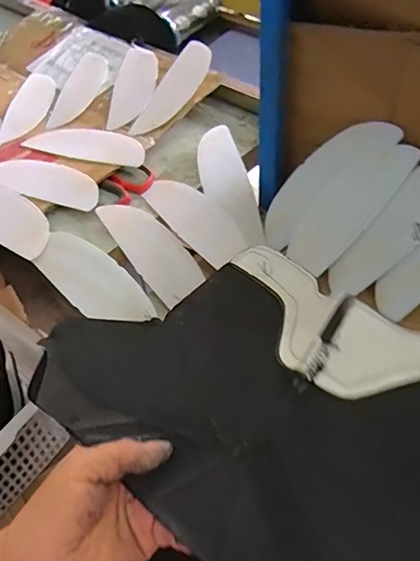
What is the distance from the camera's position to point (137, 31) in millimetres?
950

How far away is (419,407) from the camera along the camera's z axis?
0.982 feet

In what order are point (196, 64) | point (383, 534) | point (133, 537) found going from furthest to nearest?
1. point (196, 64)
2. point (133, 537)
3. point (383, 534)

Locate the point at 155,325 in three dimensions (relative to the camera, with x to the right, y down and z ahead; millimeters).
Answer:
(-45, 37, 400)

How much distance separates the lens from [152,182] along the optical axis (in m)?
0.686

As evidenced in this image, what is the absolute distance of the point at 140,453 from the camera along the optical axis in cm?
29.5

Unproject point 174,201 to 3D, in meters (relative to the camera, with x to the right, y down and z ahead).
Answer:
(-0.049, -0.108, 0.668)

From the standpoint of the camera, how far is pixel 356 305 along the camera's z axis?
12.49 inches

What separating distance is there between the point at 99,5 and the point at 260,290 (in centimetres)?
89.4

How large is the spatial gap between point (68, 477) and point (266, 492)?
117 millimetres

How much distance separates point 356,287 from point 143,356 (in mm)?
319

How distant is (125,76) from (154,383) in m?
0.664

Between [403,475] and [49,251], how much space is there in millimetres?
457

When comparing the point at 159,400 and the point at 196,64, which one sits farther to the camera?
the point at 196,64

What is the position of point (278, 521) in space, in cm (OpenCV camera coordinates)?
(3.8, 13.4, 27.2)

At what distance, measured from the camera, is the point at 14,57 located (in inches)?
38.64

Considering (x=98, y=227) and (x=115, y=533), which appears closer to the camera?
(x=115, y=533)

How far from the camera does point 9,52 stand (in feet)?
3.264

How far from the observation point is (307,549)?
0.269 m

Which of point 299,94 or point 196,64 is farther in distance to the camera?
point 196,64

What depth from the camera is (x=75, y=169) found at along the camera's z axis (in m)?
0.698

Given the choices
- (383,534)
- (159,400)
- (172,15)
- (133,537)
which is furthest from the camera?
(172,15)

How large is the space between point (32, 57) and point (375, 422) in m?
0.972
